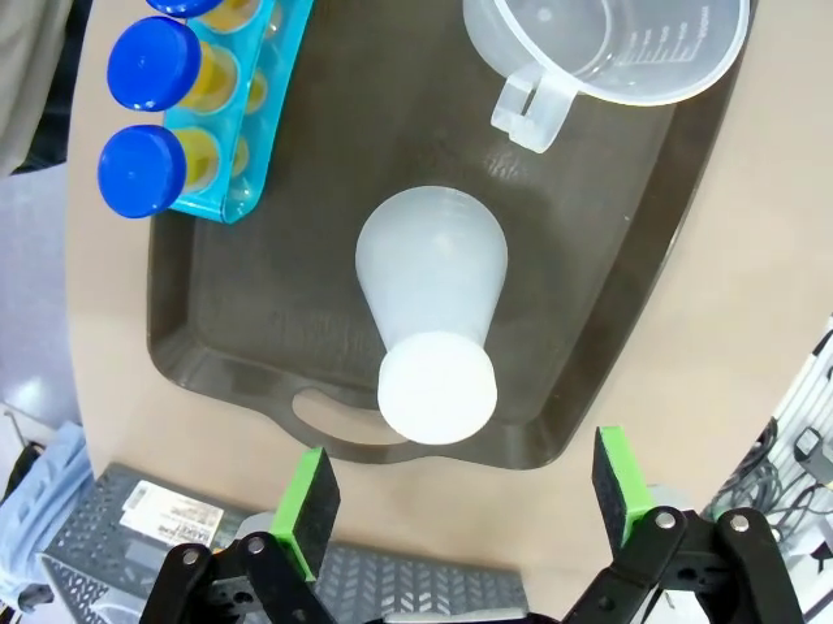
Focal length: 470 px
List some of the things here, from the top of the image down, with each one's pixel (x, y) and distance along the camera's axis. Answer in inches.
clear plastic measuring cup: [646, 52]; 6.9 in
brown plastic tray: [384, 98]; 9.1 in
white plastic bottle: [432, 261]; 7.6 in
gray plastic basket: [93, 554]; 10.7 in

